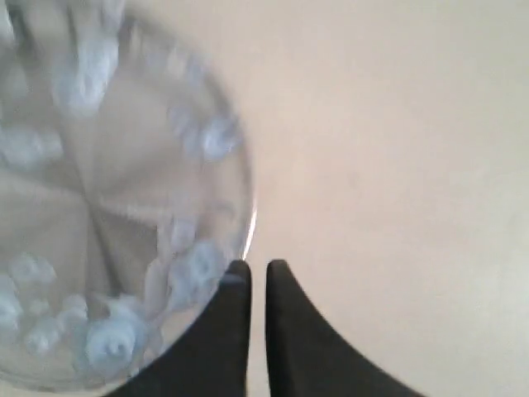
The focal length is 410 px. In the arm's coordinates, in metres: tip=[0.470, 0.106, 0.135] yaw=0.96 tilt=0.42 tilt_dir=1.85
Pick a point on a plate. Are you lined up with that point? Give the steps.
Plate: at (107, 207)
Where the gripper would land: (196, 221)
Gap right in the image ~ -0.053 m
Gap up in the image ~ 0.010 m
Image right, in the arm's axes = (cos(yaw), sin(yaw)) = (cos(0.96), sin(0.96)) = (0.574, 0.819)
Image up, in the arm's axes = (-sin(yaw), cos(yaw)) = (-0.819, 0.574)
Move = gap right * image right + gap up * image up = -0.053 * (0.574, 0.819) + 0.010 * (-0.819, 0.574) = (-0.039, -0.038) m
Target = tip + move = (0.470, 0.106) + (-0.039, -0.038) = (0.431, 0.068) m
Length of the move = sqrt((-0.039)**2 + (-0.038)**2) = 0.054 m
Lined up (within 0.02 m)? 0.054 >= 0.02, so no
